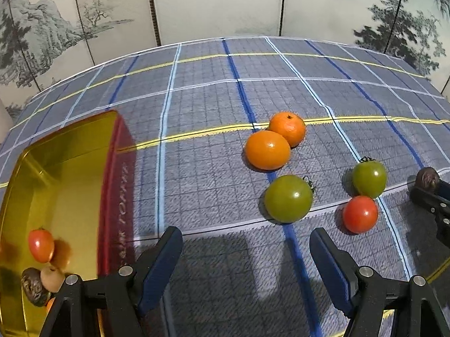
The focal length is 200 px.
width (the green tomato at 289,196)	3.3 centimetres
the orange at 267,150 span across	4.0 centimetres
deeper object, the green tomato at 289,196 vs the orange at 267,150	The orange
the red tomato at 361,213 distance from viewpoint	13.6 centimetres
